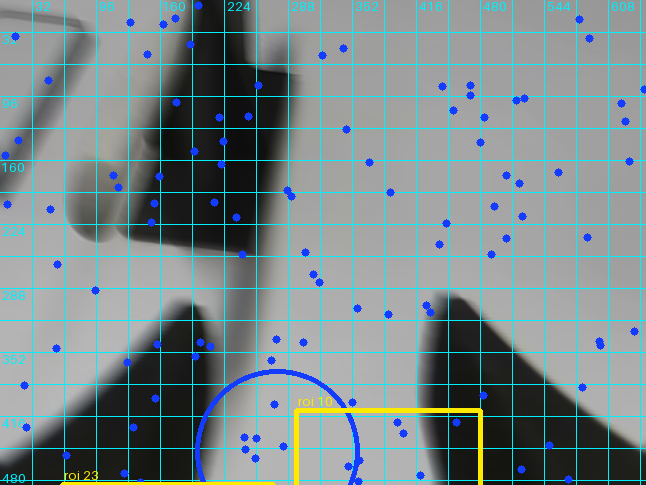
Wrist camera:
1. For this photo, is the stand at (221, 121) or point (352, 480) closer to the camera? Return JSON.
{"estimate": "point (352, 480)"}
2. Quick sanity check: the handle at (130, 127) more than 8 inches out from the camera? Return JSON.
{"estimate": true}
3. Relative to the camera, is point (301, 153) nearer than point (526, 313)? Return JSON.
{"estimate": false}
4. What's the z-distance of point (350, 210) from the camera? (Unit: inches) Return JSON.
{"estimate_in": 17.3}
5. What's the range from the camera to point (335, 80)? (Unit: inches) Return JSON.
{"estimate_in": 19.9}
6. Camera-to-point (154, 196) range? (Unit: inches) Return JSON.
{"estimate_in": 17.1}
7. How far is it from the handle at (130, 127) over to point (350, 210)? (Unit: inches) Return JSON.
{"estimate_in": 7.6}
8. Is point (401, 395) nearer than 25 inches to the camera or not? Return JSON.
{"estimate": true}
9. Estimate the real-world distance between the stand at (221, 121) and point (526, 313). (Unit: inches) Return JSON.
{"estimate_in": 8.3}
